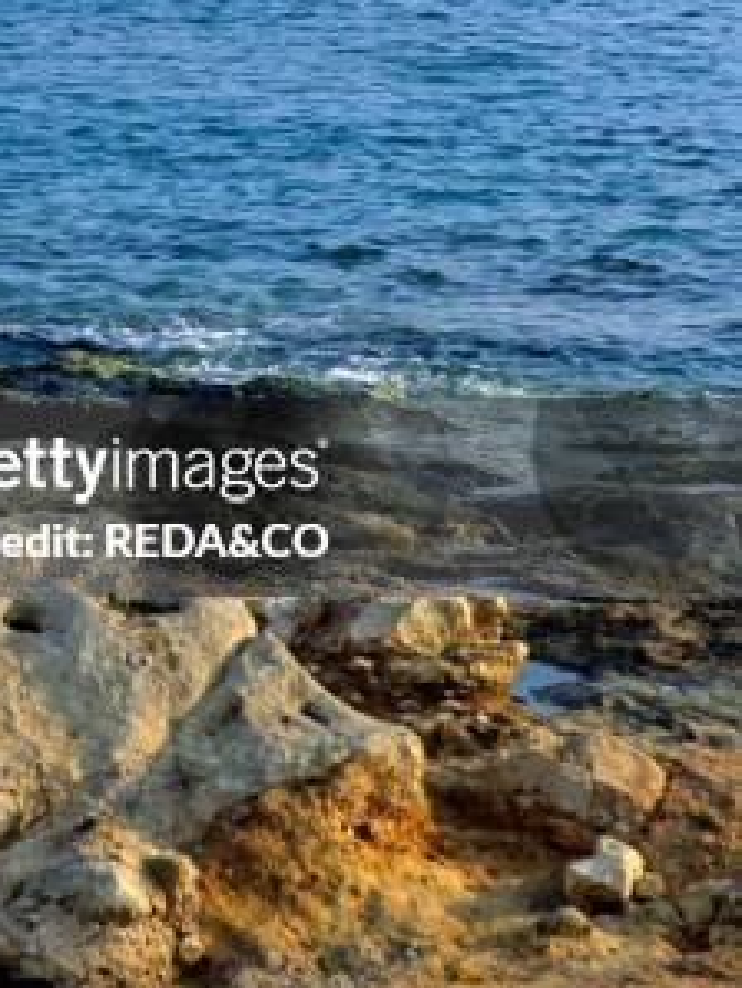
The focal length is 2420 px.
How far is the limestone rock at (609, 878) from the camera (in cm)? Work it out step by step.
Endpoints: (563, 873), (645, 873)
Actual size ≈ 27.2 cm
Apparent size = 645 − 563 = 82 px
Distance from the camera = focal length × actual size ÷ apparent size = 2420 × 27.2 ÷ 82 = 802.7 cm
